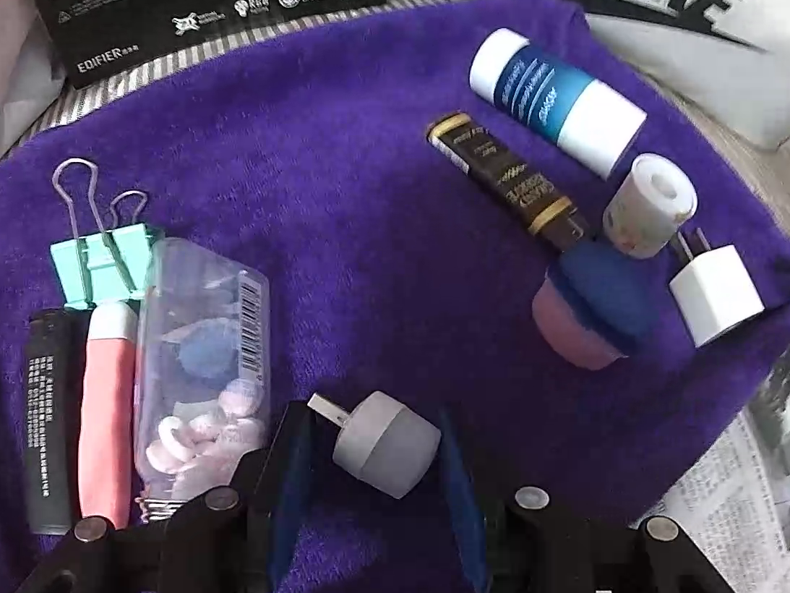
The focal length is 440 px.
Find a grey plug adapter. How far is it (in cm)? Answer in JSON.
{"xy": [387, 448], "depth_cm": 10.1}
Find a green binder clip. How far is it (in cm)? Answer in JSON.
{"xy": [106, 265], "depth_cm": 13.2}
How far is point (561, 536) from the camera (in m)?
0.06
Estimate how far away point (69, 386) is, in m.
0.12
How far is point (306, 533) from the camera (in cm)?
11.2
